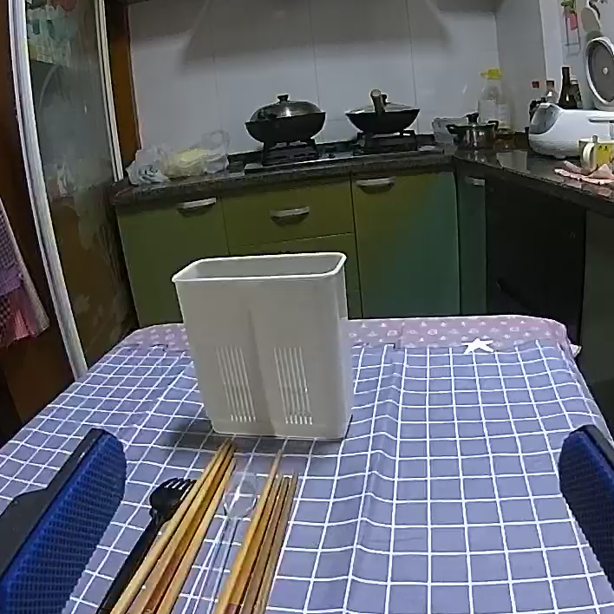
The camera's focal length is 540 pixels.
- the white slotted utensil holder_width: 14.5 cm.
- the white slotted utensil holder distance to camera: 44.6 cm.
- measured depth of the black plastic fork: 38.9 cm.
